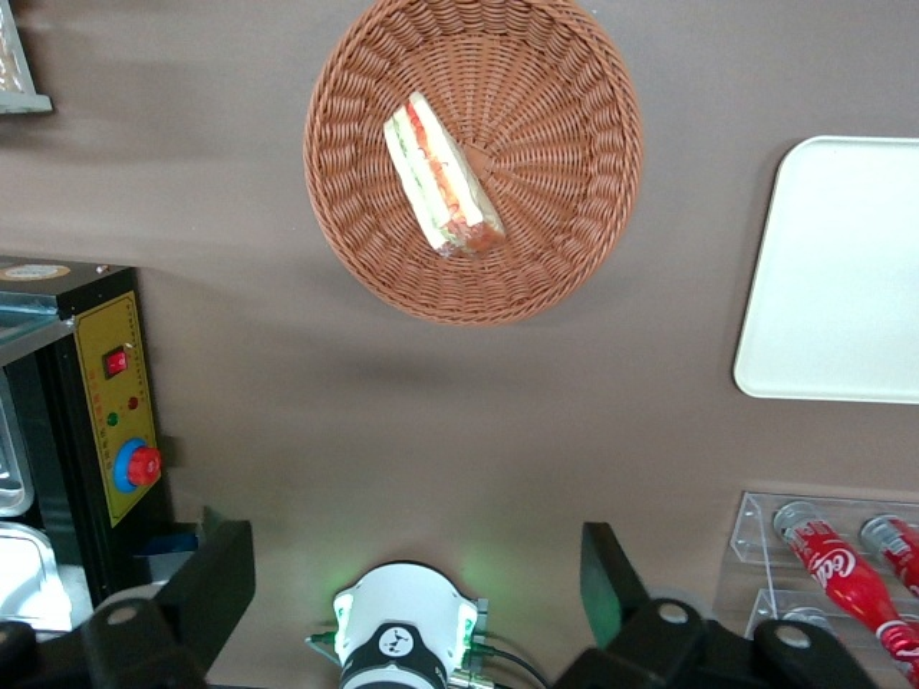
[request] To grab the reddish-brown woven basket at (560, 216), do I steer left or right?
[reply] right
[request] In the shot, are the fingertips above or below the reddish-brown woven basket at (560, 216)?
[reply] below
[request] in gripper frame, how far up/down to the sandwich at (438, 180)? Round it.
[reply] 6 in up
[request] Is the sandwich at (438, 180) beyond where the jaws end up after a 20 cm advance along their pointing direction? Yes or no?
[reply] yes
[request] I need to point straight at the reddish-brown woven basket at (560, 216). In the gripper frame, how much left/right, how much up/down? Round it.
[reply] 4 in right / 5 in up
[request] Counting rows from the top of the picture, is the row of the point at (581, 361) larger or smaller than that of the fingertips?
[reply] smaller
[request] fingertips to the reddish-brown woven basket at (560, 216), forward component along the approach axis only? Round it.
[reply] 16 in
